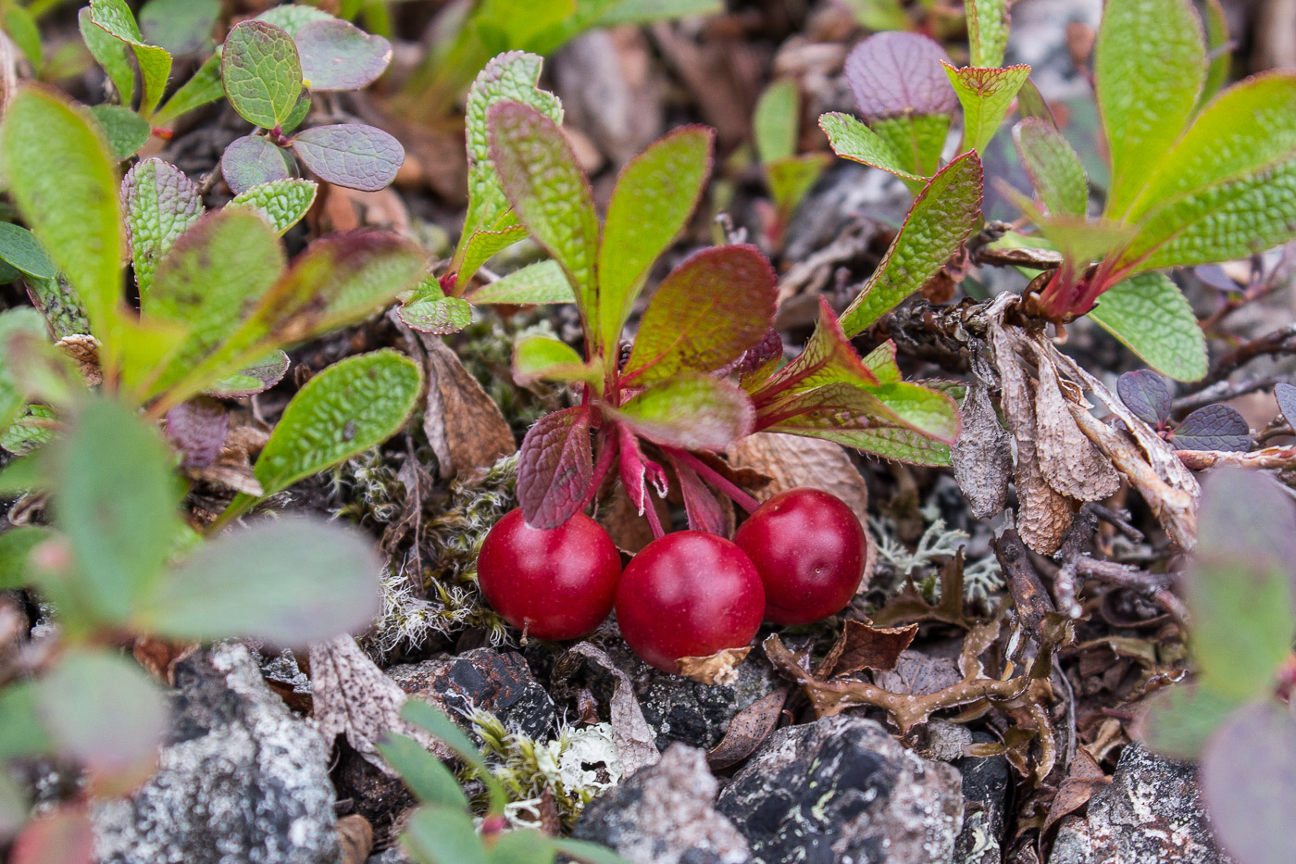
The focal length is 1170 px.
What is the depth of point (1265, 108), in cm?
7.1
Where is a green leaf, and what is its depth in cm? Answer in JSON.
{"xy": [551, 199], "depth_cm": 7.1}
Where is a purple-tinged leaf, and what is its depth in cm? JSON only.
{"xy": [704, 314], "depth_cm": 7.4}
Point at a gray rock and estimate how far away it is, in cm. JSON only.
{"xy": [482, 688], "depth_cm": 7.9}
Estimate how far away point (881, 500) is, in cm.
10.1
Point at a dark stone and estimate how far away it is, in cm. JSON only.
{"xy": [227, 780], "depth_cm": 6.8}
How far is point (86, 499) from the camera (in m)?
0.054
